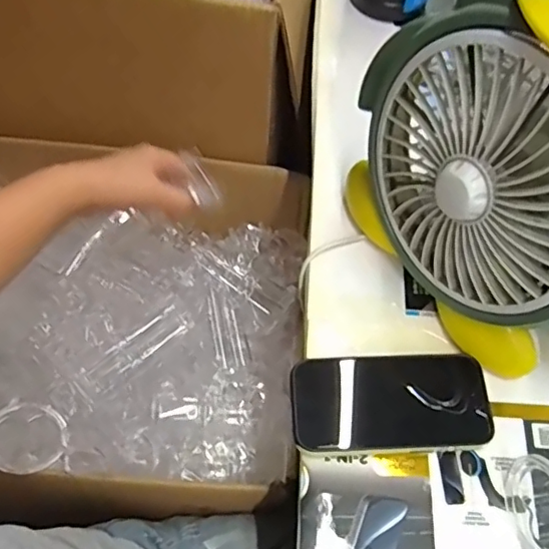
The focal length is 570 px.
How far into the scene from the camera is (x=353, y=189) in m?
0.522

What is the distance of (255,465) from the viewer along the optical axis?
64.6cm

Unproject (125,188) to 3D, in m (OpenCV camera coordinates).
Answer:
(-0.130, -0.071, 0.522)

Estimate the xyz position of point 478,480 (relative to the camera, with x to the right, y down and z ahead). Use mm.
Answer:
(153, 156, 408)

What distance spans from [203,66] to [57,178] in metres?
0.254

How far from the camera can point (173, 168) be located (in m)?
0.565

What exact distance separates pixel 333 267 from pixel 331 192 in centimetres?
8.4

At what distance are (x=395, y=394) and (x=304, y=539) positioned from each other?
328mm

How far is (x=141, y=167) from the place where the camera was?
532 millimetres

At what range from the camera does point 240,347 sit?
2.435 feet

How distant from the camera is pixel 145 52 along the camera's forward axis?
669mm

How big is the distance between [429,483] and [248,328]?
387mm

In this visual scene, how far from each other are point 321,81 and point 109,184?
0.253 m

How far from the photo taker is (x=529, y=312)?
0.387m

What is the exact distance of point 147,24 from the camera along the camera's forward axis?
2.103ft

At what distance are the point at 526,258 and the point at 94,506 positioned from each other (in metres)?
0.440

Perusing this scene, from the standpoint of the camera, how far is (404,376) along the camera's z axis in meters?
0.672

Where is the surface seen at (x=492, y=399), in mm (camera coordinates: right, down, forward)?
(173, 101, 439)
